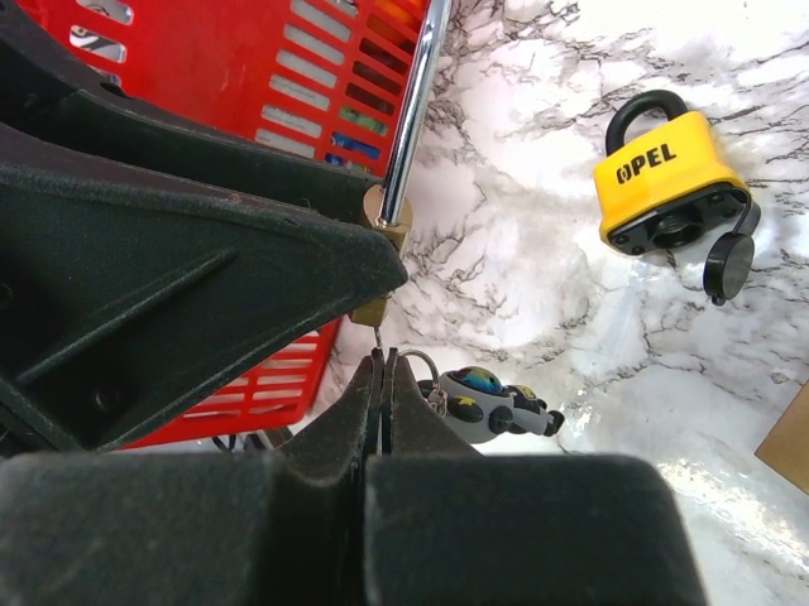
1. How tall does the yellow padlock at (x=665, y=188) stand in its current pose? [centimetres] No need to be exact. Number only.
3
